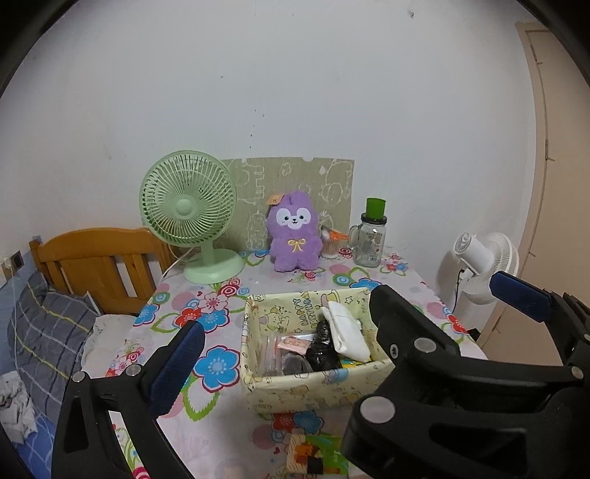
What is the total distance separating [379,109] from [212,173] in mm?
518

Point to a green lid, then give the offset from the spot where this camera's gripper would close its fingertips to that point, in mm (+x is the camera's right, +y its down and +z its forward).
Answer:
[376, 209], offset (202, -158, 418)

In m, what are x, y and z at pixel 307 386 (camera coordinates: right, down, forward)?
(0.010, 0.136, 0.212)

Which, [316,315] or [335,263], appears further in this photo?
[335,263]

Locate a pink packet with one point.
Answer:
(293, 343)

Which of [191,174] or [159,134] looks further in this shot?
[159,134]

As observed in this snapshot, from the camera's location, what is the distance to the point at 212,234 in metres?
0.48

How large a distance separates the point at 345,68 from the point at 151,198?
61.6cm

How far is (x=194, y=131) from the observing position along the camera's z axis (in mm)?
524

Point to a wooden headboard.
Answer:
(96, 262)

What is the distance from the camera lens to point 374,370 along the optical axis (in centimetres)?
22.1

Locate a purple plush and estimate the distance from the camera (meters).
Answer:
(293,235), 0.572 meters

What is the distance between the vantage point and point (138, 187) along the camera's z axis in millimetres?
564

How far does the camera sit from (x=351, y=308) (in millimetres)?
364

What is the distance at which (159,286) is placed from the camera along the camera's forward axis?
513 mm

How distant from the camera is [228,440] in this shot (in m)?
0.21

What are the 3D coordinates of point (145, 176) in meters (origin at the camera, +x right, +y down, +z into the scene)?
(-0.306, -0.162, 0.361)

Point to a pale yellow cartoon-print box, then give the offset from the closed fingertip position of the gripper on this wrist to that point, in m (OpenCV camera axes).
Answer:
(312, 386), offset (0.017, 0.104, 0.085)

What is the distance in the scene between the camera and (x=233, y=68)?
0.45 m

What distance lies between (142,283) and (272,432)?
711 millimetres

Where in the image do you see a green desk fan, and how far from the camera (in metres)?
(192,217), 0.417 metres

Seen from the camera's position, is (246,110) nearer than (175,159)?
No

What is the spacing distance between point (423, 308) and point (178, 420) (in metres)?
0.52
